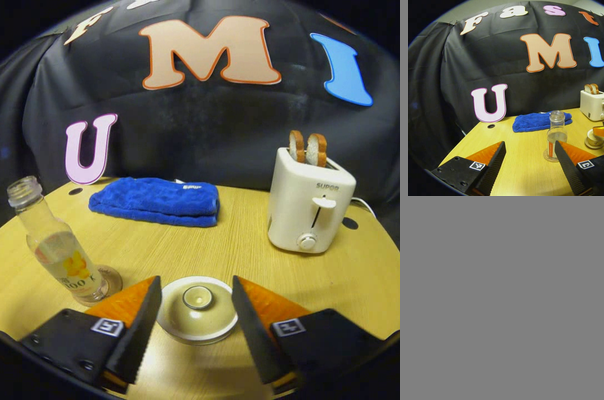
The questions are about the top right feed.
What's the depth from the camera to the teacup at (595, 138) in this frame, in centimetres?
about 16.7 centimetres

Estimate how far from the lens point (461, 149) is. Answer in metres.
about 0.372 metres

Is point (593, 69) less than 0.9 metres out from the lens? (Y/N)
Y

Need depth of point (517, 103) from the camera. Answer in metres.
about 0.652 metres

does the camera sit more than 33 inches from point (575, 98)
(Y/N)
N

